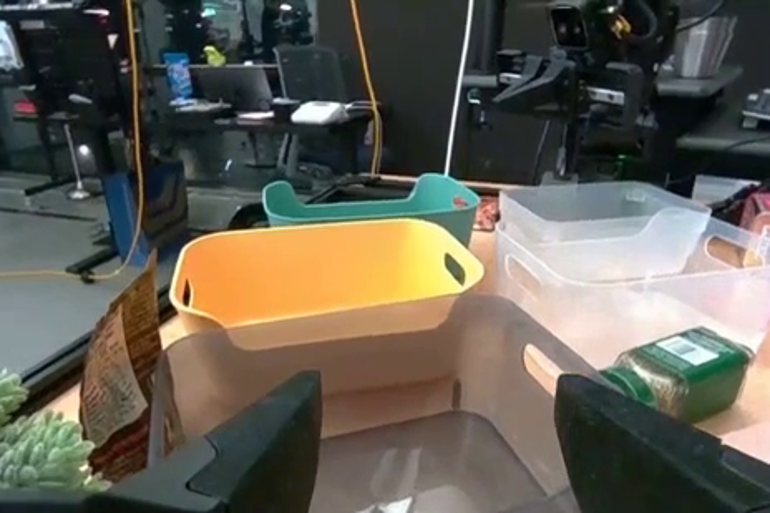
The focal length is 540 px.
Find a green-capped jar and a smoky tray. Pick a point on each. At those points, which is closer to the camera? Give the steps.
Green-capped jar: pixel (679, 369), depth ~ 32.2 cm
Smoky tray: pixel (420, 497), depth ~ 28.8 cm
Comparison: 28.8 < 32.2
Closer to the camera: smoky tray
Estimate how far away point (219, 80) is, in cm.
232.4
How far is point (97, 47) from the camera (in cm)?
209.5
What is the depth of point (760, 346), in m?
0.42
